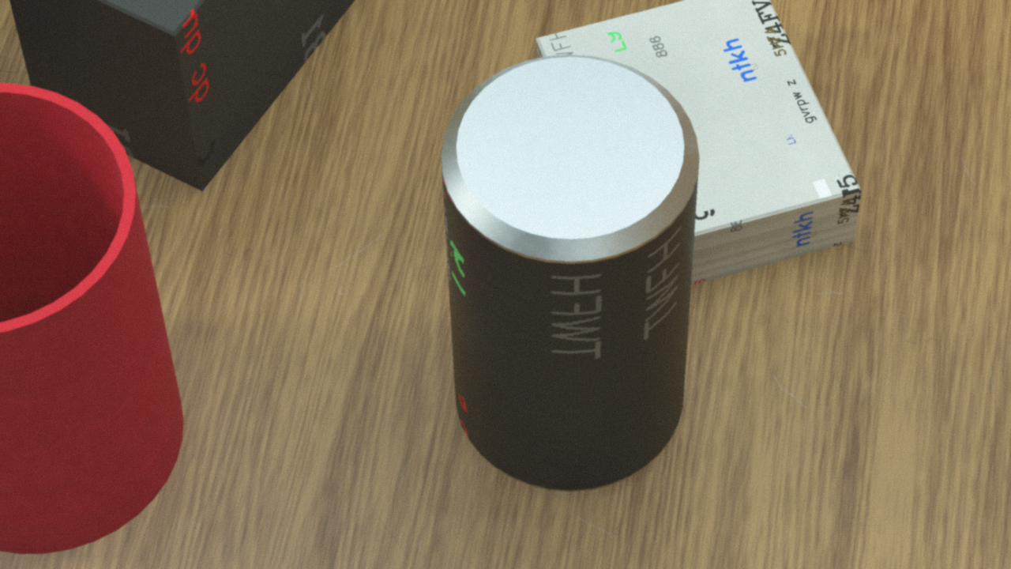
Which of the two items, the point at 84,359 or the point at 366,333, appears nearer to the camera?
the point at 84,359

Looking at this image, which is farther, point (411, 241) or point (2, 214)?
point (411, 241)

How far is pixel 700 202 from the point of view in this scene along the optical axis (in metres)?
0.83

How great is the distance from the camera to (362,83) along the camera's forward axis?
891 millimetres

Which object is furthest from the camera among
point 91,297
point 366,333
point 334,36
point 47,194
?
point 334,36

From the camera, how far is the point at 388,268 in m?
0.85

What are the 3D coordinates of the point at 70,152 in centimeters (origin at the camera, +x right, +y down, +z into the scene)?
(-11.7, -3.5, 76.3)

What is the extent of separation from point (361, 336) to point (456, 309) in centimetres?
8.1

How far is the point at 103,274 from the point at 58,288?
0.11 m

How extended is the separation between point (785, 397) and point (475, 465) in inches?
3.64

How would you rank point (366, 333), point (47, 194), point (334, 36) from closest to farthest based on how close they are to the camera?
point (47, 194) < point (366, 333) < point (334, 36)

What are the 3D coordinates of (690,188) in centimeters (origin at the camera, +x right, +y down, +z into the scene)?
(4.7, -2.4, 71.9)

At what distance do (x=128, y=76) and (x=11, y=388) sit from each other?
142mm

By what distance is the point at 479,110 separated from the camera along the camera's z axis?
73.0cm

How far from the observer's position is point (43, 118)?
29.73 inches

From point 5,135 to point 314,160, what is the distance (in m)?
0.13

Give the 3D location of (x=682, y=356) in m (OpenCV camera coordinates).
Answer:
(0.049, 0.020, 0.782)

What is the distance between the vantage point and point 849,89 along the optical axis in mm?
886

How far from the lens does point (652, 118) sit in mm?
727

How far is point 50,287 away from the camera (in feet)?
2.71

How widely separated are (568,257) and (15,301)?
0.20 metres

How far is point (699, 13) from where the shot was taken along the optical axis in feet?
2.85
